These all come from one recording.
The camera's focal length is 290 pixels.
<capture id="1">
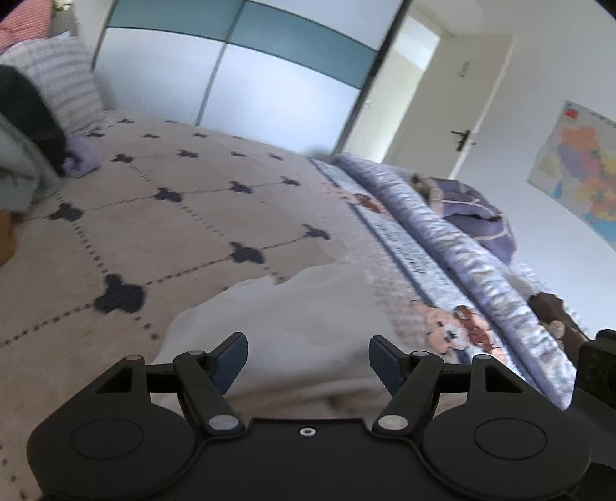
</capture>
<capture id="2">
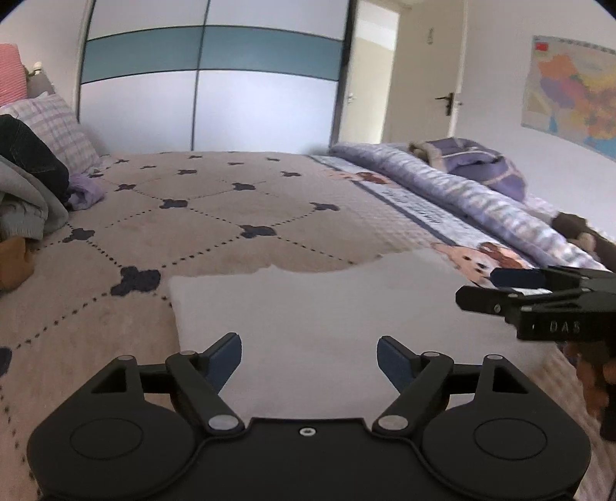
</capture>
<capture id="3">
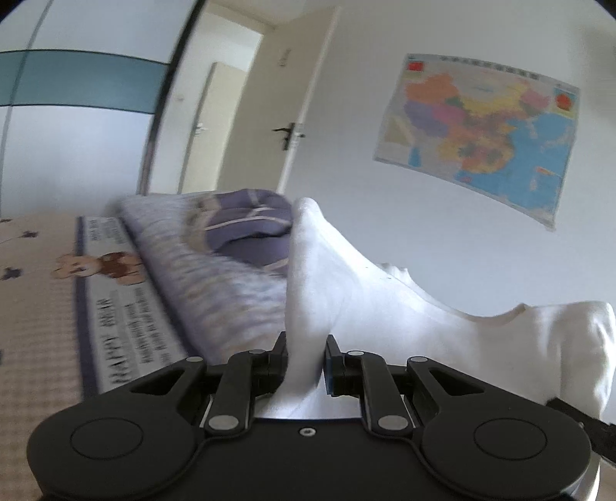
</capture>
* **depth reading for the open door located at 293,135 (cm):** 165.4
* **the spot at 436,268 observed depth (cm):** 130.8
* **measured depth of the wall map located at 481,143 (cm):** 109.3
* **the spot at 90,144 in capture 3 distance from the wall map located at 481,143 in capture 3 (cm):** 193.7
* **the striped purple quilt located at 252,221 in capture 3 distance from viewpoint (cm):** 62.7
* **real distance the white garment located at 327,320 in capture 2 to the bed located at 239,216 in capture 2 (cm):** 31.4
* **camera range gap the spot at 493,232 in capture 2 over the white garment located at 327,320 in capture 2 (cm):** 33.6
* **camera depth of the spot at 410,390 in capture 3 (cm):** 9.0
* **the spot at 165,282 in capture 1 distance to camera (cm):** 31.7
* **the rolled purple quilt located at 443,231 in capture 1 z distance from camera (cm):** 79.1
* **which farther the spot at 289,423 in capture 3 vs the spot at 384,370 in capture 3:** spot at 384,370 in capture 3
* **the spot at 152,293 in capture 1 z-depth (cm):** 29.3
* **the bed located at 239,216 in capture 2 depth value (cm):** 50.5
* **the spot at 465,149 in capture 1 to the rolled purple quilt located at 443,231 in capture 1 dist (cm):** 142.9
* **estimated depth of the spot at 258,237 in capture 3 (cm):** 63.2
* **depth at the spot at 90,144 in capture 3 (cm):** 105.5
